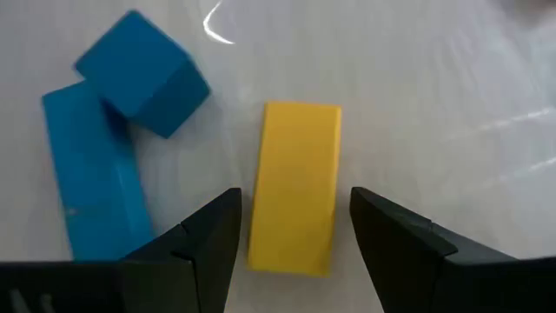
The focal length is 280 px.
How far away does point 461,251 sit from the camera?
0.062 meters

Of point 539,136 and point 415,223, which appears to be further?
point 539,136

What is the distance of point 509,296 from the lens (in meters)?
0.045

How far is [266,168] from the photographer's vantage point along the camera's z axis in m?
0.104

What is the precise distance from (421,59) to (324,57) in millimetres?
40

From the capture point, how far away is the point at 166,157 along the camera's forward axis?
0.114 meters

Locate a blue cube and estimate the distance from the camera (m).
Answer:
(144,74), 0.091 m

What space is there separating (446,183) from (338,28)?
0.253 feet

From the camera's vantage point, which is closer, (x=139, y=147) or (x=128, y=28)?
(x=128, y=28)

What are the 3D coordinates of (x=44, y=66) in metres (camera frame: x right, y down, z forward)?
(-0.102, -0.039, 0.124)

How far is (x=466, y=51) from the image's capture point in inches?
4.62

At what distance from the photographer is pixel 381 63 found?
118 mm

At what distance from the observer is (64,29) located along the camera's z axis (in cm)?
12.7

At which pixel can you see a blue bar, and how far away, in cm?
(92, 182), 9.5 cm

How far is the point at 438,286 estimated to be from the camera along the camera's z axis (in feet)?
0.198

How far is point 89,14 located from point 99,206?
0.303 feet

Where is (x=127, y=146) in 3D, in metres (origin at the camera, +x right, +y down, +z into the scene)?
(-0.057, -0.003, 0.108)

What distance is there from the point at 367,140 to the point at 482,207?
4.9 centimetres

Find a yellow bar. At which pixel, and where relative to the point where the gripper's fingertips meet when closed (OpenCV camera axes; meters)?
(299, 139), offset (-0.002, -0.024, -0.003)
